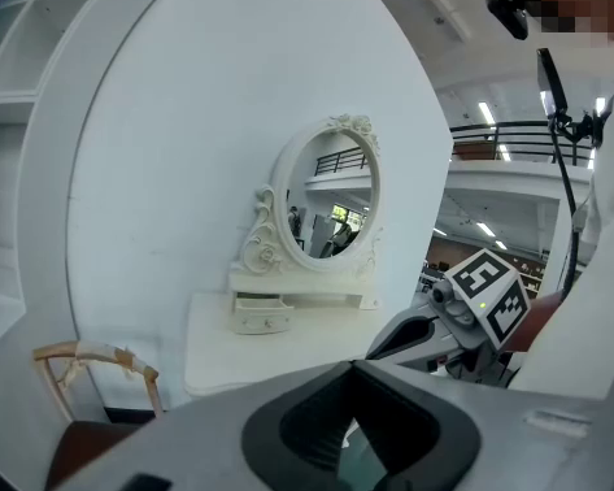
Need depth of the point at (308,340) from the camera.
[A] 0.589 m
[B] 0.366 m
A
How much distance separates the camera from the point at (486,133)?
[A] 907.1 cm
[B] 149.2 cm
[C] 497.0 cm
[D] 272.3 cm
D
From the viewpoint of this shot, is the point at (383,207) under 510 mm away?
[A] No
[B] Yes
A
